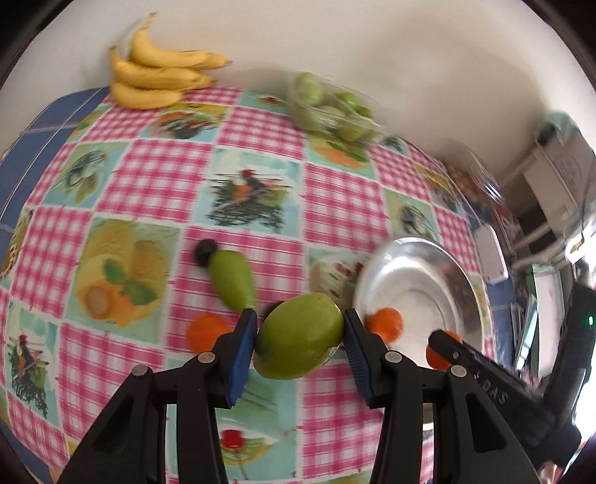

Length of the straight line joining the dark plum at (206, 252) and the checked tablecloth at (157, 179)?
125mm
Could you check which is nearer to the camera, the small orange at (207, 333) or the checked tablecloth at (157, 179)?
The small orange
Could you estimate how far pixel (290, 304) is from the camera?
109mm
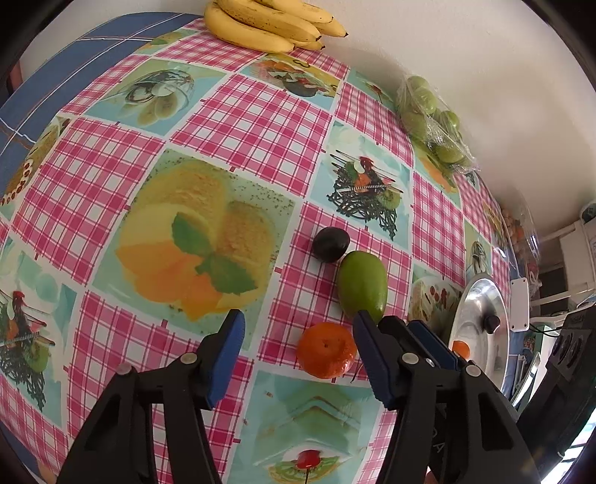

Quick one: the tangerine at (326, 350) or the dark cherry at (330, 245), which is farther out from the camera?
The dark cherry
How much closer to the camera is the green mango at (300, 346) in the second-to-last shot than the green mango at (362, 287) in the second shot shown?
43mm
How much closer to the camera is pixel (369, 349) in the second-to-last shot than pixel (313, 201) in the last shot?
97mm
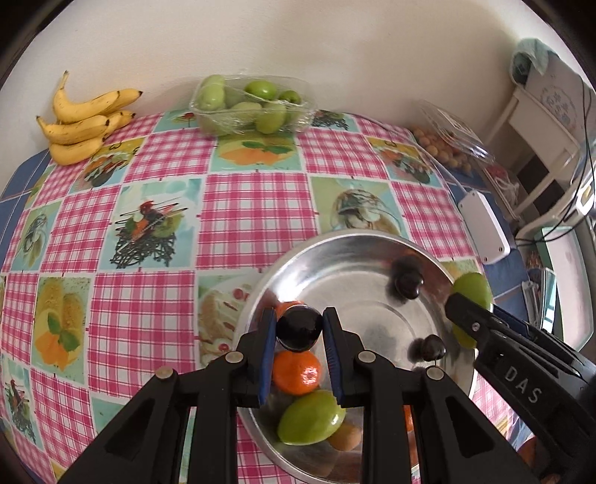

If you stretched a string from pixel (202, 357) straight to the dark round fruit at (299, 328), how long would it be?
105mm
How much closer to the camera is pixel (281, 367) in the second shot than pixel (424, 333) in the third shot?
63mm
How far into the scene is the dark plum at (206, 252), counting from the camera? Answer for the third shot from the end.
185mm
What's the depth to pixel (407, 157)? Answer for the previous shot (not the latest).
256mm
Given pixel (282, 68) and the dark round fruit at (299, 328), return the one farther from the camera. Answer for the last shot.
Pixel (282, 68)
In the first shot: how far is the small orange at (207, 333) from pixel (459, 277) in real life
324mm
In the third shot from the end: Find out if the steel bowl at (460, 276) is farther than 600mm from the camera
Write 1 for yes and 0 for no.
0
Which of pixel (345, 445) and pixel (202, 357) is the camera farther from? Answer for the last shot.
Pixel (202, 357)
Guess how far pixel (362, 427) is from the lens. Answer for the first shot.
175mm
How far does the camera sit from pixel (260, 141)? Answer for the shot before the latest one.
176mm
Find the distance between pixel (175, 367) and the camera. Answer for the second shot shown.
66mm
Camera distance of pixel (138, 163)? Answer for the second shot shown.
132mm
